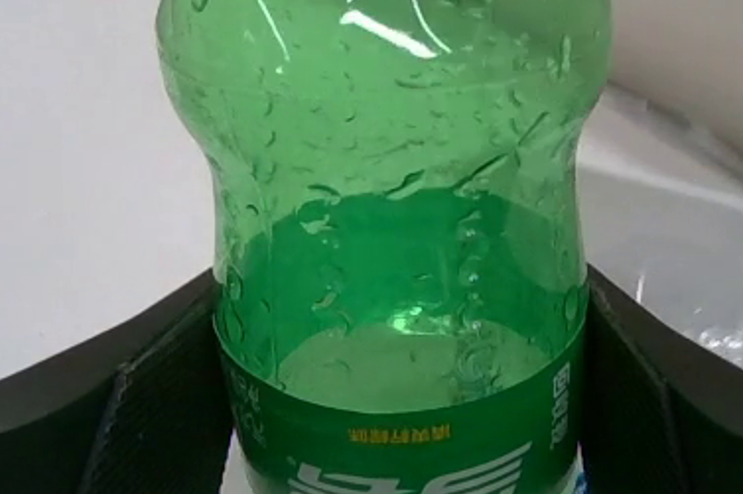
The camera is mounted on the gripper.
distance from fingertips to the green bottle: 6.6 centimetres
